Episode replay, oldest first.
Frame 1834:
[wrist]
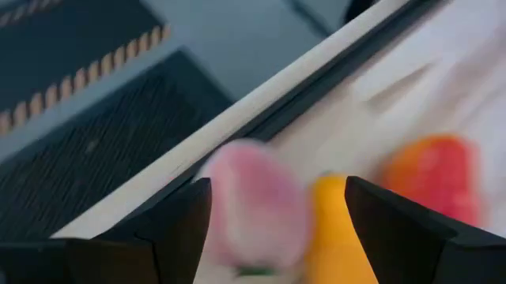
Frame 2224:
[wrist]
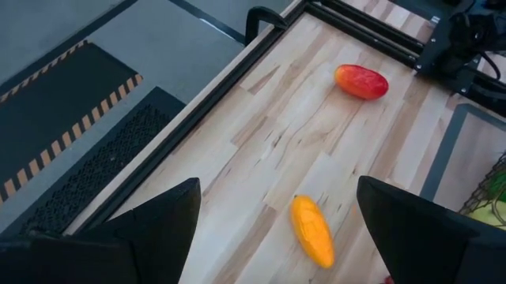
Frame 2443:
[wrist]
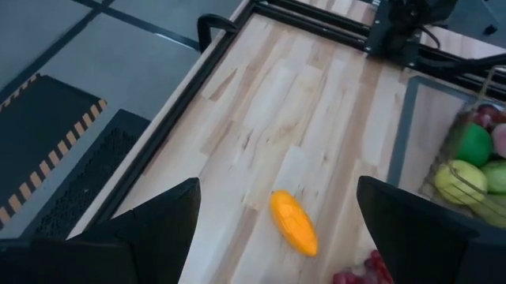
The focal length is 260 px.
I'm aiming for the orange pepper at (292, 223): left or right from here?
right
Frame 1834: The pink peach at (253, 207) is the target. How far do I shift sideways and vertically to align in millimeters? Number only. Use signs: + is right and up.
[-11, -19]
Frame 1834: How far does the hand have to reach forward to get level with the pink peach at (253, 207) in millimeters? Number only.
15
